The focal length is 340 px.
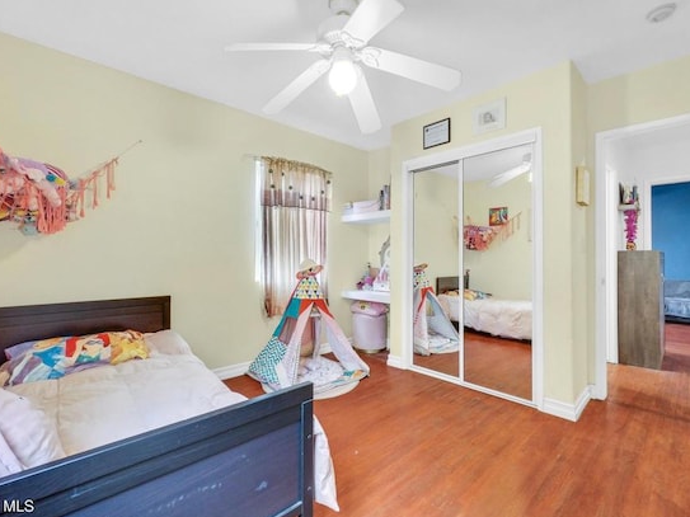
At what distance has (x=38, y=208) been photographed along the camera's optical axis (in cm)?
206

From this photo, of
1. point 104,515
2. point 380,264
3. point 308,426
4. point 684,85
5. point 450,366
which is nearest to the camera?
point 104,515

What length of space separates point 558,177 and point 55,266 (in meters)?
3.64

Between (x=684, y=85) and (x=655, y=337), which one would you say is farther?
(x=655, y=337)

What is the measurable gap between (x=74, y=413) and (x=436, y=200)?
308 cm

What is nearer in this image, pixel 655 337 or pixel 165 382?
pixel 165 382

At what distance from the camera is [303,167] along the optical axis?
3724 millimetres

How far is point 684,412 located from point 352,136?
385cm

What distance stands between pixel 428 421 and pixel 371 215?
88.8 inches

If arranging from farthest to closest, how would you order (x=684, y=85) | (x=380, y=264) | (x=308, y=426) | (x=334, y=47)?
(x=380, y=264), (x=684, y=85), (x=334, y=47), (x=308, y=426)

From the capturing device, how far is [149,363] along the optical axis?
6.92 ft

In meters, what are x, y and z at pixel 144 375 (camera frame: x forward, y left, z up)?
(1.93, 1.12, -0.66)

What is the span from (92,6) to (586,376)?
423 centimetres

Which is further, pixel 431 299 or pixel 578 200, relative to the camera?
pixel 431 299

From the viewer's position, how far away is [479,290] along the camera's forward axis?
10.1 feet

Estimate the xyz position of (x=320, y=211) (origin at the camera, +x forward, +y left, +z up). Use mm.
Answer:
(3877, 269, 534)

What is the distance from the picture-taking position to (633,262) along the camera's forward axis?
140 inches

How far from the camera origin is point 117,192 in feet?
8.68

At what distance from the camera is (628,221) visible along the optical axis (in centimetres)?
413

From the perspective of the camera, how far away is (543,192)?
256cm

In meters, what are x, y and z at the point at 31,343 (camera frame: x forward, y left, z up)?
(2.15, 1.96, -0.53)

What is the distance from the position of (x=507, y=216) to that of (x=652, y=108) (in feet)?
3.99

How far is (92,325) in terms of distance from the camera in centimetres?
247
